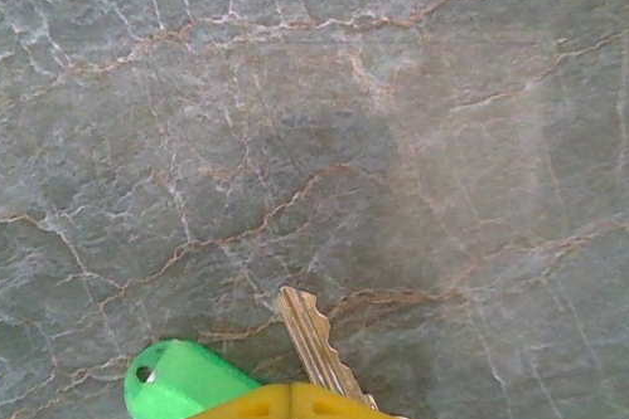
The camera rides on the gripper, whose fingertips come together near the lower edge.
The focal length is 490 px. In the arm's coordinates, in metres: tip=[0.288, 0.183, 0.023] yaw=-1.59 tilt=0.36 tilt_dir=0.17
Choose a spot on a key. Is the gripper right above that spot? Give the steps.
Key: pixel (182, 380)
Going straight down, the gripper lands at: (298, 389)
Error right in the image ≈ -0.023 m
Error up in the image ≈ 0.004 m
Image right, in the arm's axes = (cos(yaw), sin(yaw)) = (cos(-1.59), sin(-1.59)) = (-0.019, -1.000)
Image up, in the arm's axes = (-sin(yaw), cos(yaw)) = (1.000, -0.019)
Move = error right × image right + error up × image up = -0.023 × (-0.019, -1.000) + 0.004 × (1.000, -0.019) = (0.004, 0.023) m
Goal = tip + move = (0.288, 0.183) + (0.004, 0.023) = (0.292, 0.206) m
Length of the move = √(0.004² + 0.023²) = 0.023 m
Lined up (within 0.02 m)? 0.023 ≥ 0.02, so no
